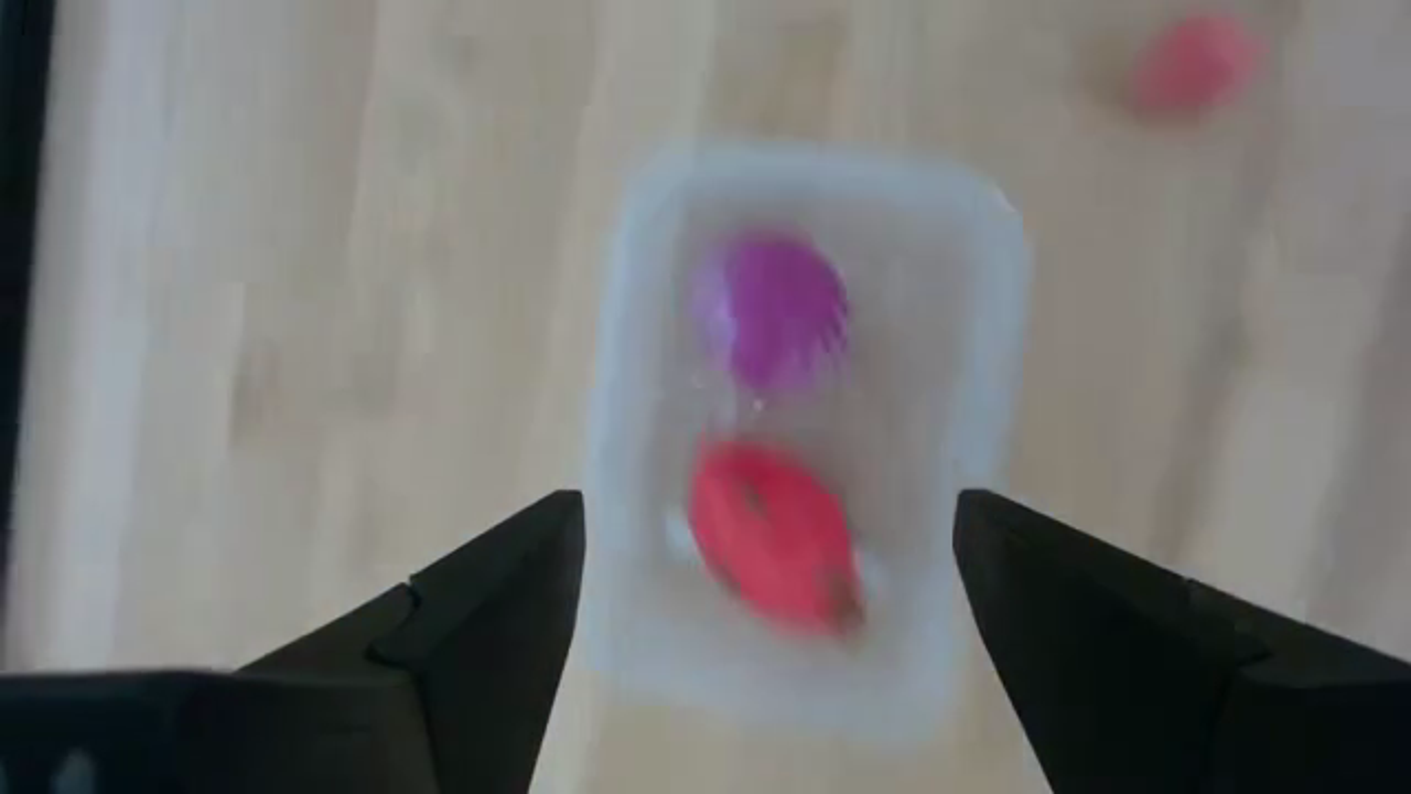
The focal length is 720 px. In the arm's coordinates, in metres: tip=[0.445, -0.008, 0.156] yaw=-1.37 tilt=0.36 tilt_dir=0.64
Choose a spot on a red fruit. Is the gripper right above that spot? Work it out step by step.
Red fruit: at (774, 530)
Where the gripper would land: (809, 446)
Offset right in the image: about -0.009 m
Offset up in the image: about -0.022 m
Image right, in the arm's axes = (cos(yaw), sin(yaw)) = (cos(-1.37), sin(-1.37)) = (0.199, -0.980)
Image up, in the arm's axes = (-sin(yaw), cos(yaw)) = (0.980, 0.199)
Move = offset right * image right + offset up * image up = -0.009 * (0.199, -0.980) + (-0.022) * (0.980, 0.199) = (-0.023, 0.004) m
New position = tip + move = (0.445, -0.008) + (-0.023, 0.004) = (0.422, -0.004) m
Distance to move = sqrt((-0.023)^2 + 0.004^2) = 0.023 m
Lined up (within 0.02 m)? 0.023 >= 0.02, so no
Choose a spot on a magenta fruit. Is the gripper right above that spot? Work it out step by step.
Magenta fruit: at (770, 307)
Where the gripper would land: (809, 446)
Offset right in the image: about -0.011 m
Offset up in the image: about 0.047 m
Image right, in the arm's axes = (cos(yaw), sin(yaw)) = (cos(-1.37), sin(-1.37)) = (0.199, -0.980)
Image up, in the arm's axes = (-sin(yaw), cos(yaw)) = (0.980, 0.199)
Move = offset right * image right + offset up * image up = -0.011 * (0.199, -0.980) + 0.047 * (0.980, 0.199) = (0.044, 0.020) m
New position = tip + move = (0.445, -0.008) + (0.044, 0.020) = (0.489, 0.012) m
Distance to move = sqrt(0.044^2 + 0.020^2) = 0.048 m
Lined up (within 0.02 m)? 0.048 >= 0.02, so no
